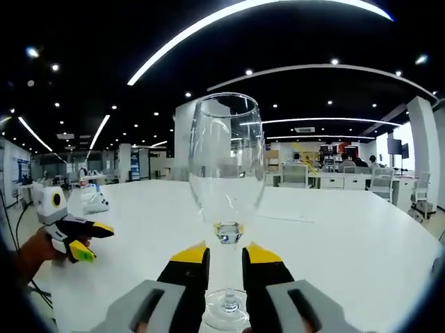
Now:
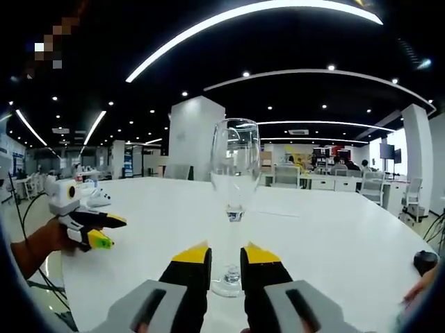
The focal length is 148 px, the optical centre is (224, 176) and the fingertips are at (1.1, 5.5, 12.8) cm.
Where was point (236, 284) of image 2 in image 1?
[233, 312]
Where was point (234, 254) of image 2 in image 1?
[230, 278]
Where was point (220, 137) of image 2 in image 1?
[205, 132]
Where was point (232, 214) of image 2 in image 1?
[224, 237]
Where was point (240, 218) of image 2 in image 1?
[236, 239]
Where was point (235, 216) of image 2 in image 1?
[228, 238]
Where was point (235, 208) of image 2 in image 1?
[228, 226]
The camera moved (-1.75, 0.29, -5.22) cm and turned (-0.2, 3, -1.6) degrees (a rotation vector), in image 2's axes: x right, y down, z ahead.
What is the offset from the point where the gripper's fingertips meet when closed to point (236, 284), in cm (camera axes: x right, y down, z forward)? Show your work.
In image 1: (233, 312)
Lens distortion: too large to triangulate
Depth ≈ 17.3 cm
Right of the camera ≈ 1.7 cm
Down from the camera ≈ 15.7 cm
From the fingertips = (right, down, depth) - fingertips = (1.7, 15.7, 17.3) - (1.1, 5.5, 12.8) = (0.6, 10.2, 4.5) cm
Would the fingertips close on that exact spot? no
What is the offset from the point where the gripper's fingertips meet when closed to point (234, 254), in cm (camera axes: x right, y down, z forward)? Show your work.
In image 1: (230, 278)
Lens distortion: too large to triangulate
Depth ≈ 25.3 cm
Right of the camera ≈ 2.0 cm
Down from the camera ≈ 14.9 cm
From the fingertips = (right, down, depth) - fingertips = (2.0, 14.9, 25.3) - (1.1, 5.5, 12.8) = (0.9, 9.4, 12.5) cm
Would the fingertips close on that exact spot? no
